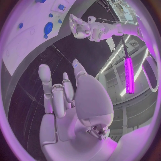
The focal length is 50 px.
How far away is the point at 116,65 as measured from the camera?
8.210ft

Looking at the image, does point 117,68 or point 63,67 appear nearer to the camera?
point 63,67

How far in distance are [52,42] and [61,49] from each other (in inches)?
25.66

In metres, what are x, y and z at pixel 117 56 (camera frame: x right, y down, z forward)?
(2.703, -1.347, 2.331)

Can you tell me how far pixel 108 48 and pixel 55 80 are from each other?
138.4 cm

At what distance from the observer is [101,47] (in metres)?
0.921

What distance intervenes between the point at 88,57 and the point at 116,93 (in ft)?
8.201

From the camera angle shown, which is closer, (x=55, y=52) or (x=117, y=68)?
(x=55, y=52)

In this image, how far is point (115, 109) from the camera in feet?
4.583

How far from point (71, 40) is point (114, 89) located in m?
3.019

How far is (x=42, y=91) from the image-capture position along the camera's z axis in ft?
1.823

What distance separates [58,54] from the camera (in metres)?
0.849

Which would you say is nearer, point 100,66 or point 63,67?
point 63,67

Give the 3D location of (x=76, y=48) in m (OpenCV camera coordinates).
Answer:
(-0.049, -0.571, 0.903)

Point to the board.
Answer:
[20,44]

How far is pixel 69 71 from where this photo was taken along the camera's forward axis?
93.7 centimetres

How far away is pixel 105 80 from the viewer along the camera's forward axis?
2723 millimetres

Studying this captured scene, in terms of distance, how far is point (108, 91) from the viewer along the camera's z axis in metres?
2.550
